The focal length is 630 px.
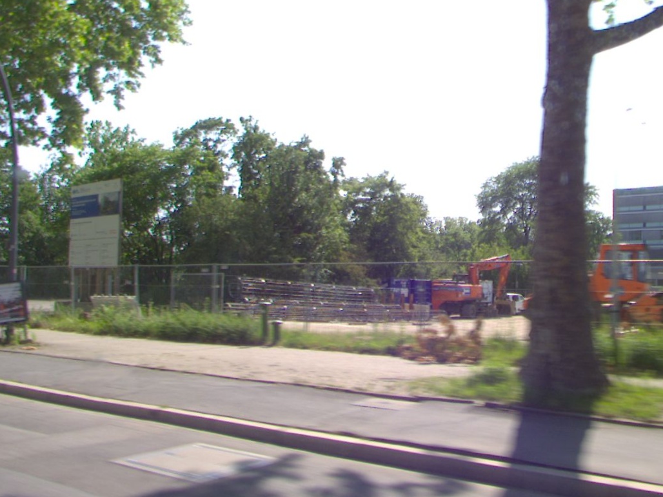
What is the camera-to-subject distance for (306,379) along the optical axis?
996cm

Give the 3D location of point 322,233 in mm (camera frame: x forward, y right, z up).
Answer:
(38607, -438, 902)

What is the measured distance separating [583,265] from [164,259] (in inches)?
1322

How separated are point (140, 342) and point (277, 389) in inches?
313

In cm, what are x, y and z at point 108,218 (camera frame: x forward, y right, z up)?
(3397, -1121, 144)

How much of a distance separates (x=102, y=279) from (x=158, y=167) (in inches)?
270

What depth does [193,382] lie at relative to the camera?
32.5 feet

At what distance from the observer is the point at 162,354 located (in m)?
13.4

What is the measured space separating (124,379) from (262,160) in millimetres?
36338

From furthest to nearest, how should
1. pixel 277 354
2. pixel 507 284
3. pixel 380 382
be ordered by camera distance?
pixel 507 284, pixel 277 354, pixel 380 382

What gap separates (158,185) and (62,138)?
1815 centimetres

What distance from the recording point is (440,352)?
11740 mm

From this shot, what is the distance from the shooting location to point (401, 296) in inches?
1643

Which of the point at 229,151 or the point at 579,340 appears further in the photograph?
the point at 229,151

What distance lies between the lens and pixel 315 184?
38.5m

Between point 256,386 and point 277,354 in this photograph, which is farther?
point 277,354

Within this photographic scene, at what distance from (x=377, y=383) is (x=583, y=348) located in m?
3.12

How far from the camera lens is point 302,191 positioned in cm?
3680

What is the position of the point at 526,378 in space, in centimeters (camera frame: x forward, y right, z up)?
(771, 246, -158)

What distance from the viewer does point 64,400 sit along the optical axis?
9.14 m

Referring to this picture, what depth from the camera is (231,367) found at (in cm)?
1142

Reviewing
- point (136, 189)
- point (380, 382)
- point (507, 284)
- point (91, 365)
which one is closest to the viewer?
point (380, 382)

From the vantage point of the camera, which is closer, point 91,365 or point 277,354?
point 91,365
